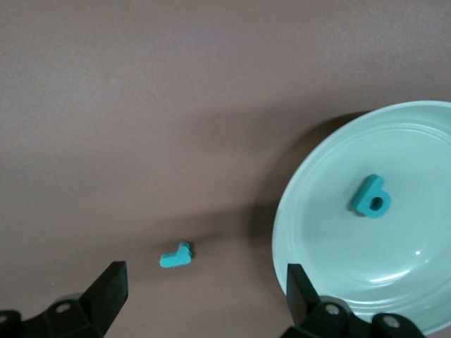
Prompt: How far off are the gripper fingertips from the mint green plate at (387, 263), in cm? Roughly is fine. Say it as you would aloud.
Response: seventeen centimetres

